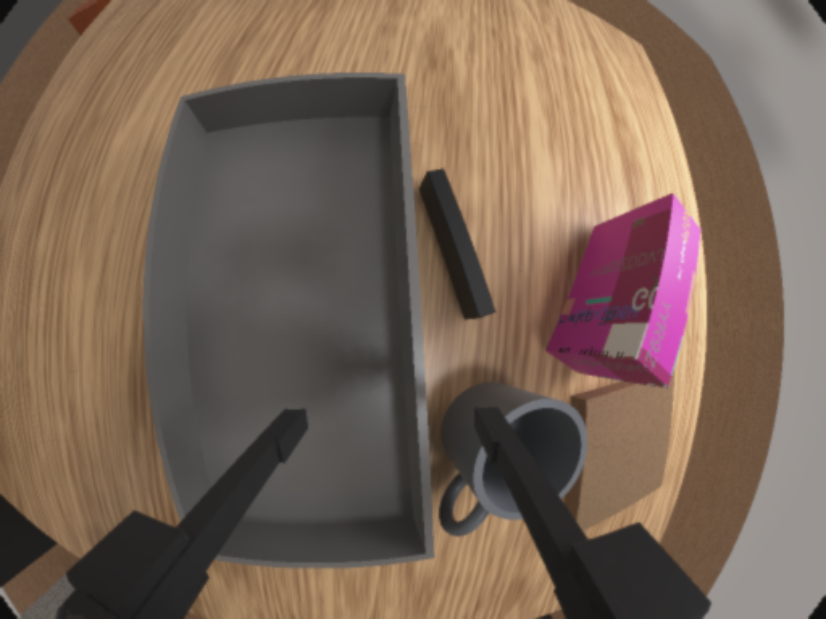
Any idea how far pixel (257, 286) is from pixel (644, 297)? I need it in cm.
24.1

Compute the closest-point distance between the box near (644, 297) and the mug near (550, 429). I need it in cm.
3.7

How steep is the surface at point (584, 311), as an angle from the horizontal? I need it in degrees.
90

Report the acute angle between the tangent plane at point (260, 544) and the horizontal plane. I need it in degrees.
90

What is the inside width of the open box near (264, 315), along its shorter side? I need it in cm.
15.0

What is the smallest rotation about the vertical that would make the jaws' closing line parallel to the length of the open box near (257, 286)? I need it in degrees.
88

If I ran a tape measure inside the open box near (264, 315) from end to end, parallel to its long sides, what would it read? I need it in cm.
30.3

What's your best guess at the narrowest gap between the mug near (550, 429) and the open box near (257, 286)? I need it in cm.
0.7

